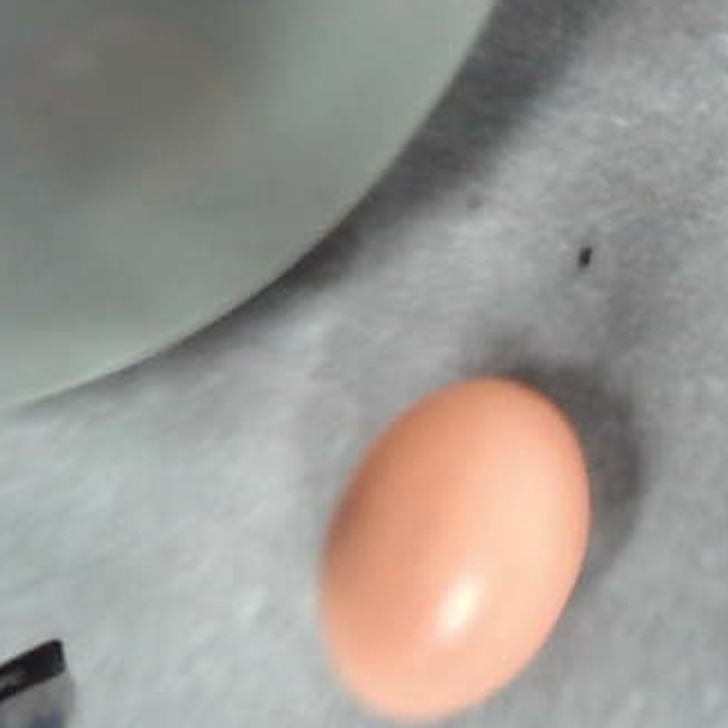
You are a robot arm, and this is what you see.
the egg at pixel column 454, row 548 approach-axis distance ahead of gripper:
0.03 metres
